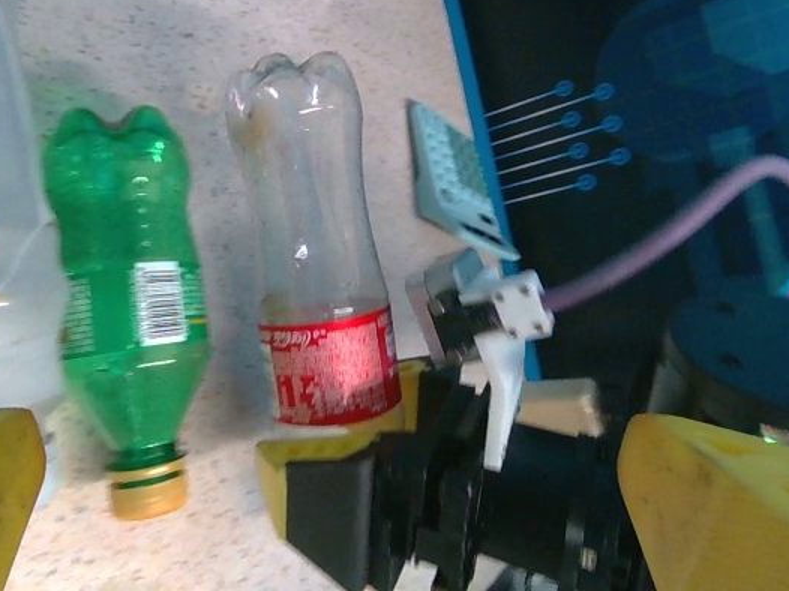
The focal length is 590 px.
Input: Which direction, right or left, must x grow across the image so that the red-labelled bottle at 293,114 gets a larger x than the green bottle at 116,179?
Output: right
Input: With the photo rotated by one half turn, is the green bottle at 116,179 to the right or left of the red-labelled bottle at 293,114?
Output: right
